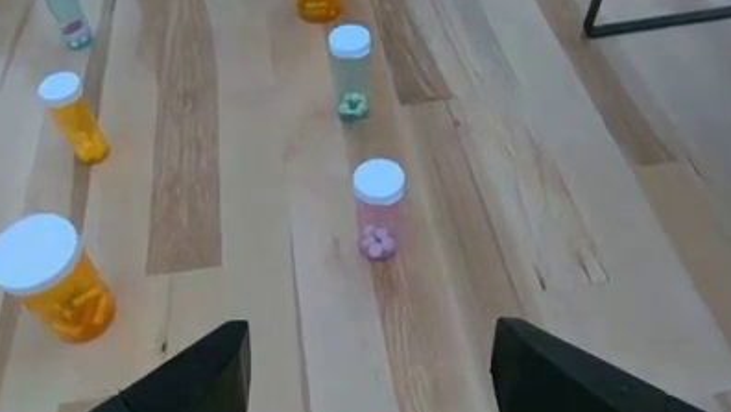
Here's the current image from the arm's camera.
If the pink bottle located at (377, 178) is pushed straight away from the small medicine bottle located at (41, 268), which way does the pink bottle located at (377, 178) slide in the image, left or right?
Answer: Right.
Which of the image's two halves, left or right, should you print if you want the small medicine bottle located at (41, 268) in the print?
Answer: Left.
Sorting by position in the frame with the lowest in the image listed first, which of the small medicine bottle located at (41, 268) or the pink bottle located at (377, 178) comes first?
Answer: The small medicine bottle.
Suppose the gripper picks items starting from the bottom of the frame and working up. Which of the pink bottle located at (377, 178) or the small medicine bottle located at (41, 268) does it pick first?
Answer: The small medicine bottle.
